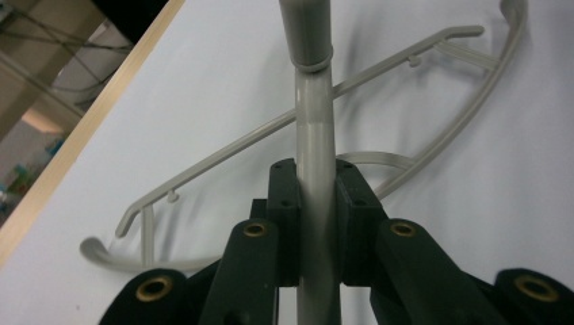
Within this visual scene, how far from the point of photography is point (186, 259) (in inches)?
9.28

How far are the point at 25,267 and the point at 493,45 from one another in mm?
484

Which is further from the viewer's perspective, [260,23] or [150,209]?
[260,23]

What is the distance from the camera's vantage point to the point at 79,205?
0.316 m

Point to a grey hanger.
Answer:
[314,156]

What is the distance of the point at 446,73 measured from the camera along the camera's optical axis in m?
0.243

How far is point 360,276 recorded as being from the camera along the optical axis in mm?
80

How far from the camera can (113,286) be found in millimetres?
246

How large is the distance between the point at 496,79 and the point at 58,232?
42.8 cm

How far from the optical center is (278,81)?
0.310 m

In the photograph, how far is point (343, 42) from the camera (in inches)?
12.06

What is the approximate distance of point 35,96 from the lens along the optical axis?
1.324 meters

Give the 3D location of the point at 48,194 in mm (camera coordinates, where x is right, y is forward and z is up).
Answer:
(-305, 372, -42)

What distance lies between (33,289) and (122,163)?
14.1 cm

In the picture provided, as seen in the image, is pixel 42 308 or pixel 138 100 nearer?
pixel 42 308

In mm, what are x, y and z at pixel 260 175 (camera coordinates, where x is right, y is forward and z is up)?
(-22, 254, -12)

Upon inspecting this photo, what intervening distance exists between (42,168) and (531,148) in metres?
2.028

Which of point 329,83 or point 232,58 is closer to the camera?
point 329,83
